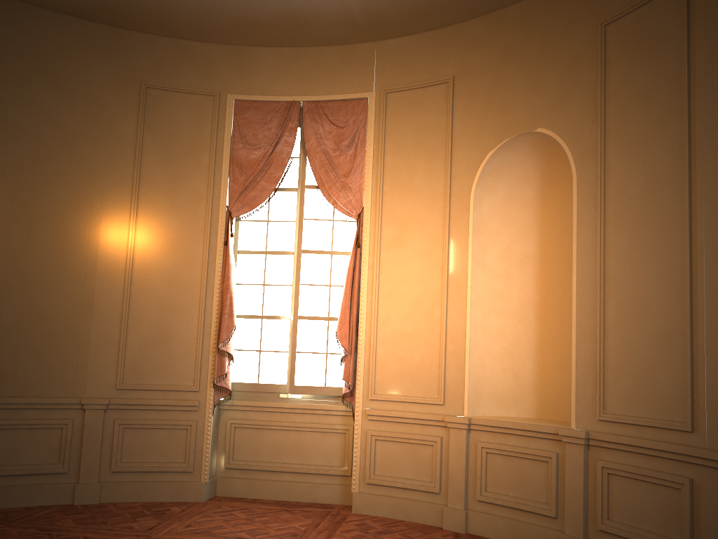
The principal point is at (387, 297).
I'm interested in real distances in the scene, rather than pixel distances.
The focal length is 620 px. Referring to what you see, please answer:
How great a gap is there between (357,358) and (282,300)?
100 centimetres

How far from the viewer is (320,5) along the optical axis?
524cm

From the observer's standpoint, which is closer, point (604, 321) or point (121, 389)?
point (604, 321)

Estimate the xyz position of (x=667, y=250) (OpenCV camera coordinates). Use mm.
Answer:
(1729, -296, 3837)

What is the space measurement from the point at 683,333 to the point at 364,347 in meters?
2.67

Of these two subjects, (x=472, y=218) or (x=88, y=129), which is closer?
(x=472, y=218)

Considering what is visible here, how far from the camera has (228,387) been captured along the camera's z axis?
5672mm

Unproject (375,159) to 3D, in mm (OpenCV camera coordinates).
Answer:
(-111, -1260, 5657)

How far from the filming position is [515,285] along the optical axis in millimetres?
5245

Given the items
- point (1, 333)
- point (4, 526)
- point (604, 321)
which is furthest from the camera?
point (1, 333)

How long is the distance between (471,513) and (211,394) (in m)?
2.51

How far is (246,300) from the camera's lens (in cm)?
596

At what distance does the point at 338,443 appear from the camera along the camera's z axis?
225 inches

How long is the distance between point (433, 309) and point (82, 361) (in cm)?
307

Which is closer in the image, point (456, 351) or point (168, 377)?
point (456, 351)

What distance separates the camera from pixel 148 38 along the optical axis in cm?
581

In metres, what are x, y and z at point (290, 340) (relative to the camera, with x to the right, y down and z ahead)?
(-0.91, 0.39, 5.85)

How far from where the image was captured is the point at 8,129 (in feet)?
17.2

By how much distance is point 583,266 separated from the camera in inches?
173

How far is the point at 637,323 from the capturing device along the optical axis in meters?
4.00

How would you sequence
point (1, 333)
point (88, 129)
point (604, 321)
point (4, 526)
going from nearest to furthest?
point (604, 321) < point (4, 526) < point (1, 333) < point (88, 129)

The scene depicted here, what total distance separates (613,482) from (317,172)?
3630 millimetres

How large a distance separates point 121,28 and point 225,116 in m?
1.20
